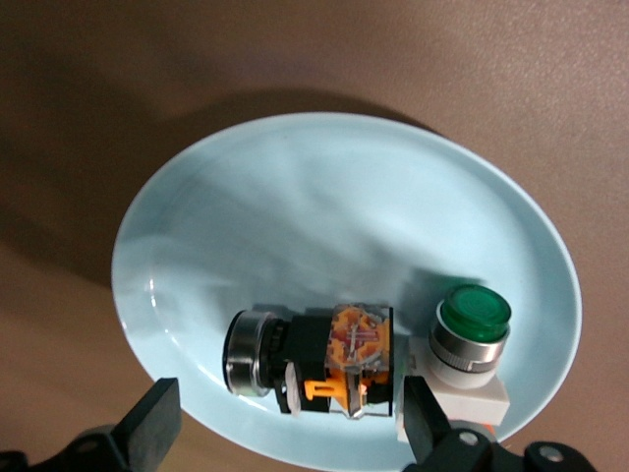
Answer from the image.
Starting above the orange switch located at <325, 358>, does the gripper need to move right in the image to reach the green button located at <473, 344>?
yes
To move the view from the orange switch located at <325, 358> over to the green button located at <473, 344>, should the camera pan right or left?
right
